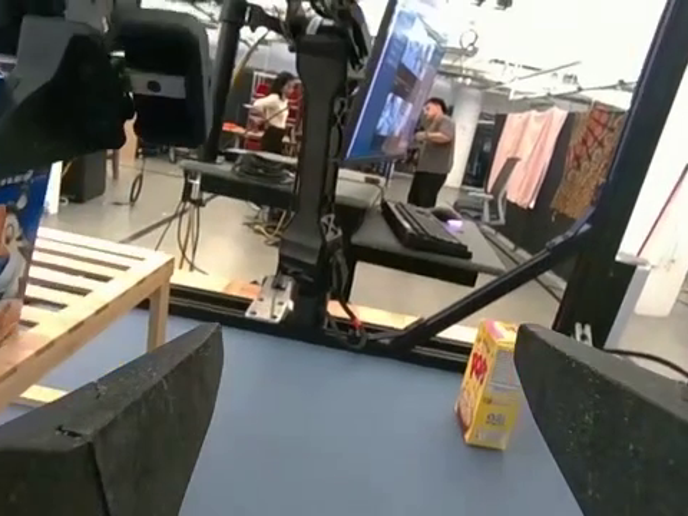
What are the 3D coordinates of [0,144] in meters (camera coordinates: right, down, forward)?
(-0.126, -0.042, 0.165)

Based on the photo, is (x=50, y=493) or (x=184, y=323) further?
(x=184, y=323)

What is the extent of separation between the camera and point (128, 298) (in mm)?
316

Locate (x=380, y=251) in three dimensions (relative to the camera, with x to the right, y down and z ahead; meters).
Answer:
(0.080, -0.014, 1.037)

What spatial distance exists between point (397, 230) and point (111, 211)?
3.35m

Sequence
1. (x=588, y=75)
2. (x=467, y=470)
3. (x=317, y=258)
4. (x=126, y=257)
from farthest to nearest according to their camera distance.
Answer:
(x=588, y=75), (x=317, y=258), (x=467, y=470), (x=126, y=257)

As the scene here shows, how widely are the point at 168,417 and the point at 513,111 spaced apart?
496.1 centimetres

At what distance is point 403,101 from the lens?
1.15m

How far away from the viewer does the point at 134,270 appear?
13.71 inches

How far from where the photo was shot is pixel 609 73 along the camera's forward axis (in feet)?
14.16

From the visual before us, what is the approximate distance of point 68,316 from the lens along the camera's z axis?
0.26m

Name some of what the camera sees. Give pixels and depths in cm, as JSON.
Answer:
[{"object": "table", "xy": [297, 409], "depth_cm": 50.6}]

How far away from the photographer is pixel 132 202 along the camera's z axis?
4.10 metres

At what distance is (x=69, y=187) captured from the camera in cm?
369.4

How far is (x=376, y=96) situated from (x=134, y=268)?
2.306ft

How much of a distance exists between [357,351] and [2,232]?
51.5 cm

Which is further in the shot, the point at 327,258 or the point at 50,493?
the point at 327,258

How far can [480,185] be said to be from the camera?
4.71m
